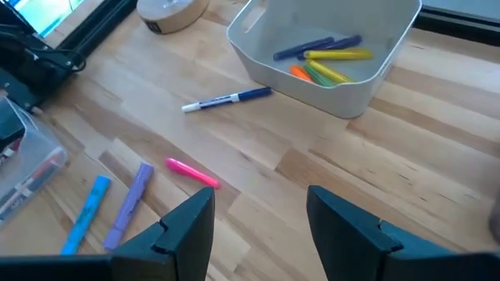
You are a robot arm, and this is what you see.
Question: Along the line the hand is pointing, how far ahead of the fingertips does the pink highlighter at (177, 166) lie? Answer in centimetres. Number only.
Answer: 24.0

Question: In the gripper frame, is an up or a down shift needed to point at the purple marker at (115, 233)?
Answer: down

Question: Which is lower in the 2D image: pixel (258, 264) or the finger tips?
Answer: pixel (258, 264)

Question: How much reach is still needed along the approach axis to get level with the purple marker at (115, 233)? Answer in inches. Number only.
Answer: 7.8

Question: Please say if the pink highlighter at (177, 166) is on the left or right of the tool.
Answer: left

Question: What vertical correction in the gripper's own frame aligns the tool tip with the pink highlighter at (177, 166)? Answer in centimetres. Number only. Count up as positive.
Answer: -9.3

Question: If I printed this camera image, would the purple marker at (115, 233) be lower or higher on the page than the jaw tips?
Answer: lower

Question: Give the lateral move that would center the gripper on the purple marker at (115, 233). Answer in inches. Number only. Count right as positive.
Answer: -6.9

